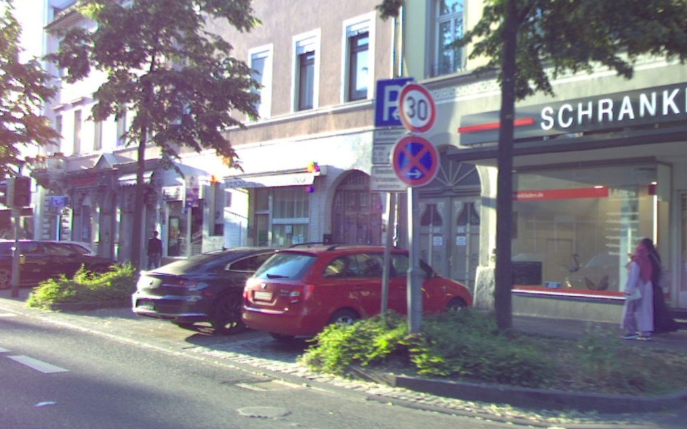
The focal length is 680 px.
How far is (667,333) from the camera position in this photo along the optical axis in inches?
405

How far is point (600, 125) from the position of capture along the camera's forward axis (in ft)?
37.1

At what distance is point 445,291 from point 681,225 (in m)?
4.87

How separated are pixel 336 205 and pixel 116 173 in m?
14.4

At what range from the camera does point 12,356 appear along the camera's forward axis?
958 cm

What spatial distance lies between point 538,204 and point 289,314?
297 inches

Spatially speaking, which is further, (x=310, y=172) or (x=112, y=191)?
(x=112, y=191)

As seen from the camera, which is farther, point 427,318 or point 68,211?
point 68,211

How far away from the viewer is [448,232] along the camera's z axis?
1621cm

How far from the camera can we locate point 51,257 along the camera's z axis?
73.9ft

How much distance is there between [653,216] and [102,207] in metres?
25.0

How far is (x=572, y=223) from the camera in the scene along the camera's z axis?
15849mm

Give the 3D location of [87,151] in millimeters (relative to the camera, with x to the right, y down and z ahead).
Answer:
(-11692, -2848, 33762)

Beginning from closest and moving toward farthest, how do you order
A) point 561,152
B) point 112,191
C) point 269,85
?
point 561,152, point 269,85, point 112,191

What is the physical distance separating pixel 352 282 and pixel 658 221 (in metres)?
7.86

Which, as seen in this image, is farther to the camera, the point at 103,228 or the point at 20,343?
the point at 103,228

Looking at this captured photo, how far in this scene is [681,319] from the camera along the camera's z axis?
10208mm

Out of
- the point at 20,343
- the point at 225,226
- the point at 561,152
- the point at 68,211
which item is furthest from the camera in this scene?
the point at 68,211

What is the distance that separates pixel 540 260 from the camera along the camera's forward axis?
15.5m

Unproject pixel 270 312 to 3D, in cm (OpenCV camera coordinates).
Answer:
(-97, 133, 965)

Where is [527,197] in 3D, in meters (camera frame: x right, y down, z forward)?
(3.96, -0.35, 14.14)

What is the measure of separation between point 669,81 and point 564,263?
222 inches

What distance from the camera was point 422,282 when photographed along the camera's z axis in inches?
429
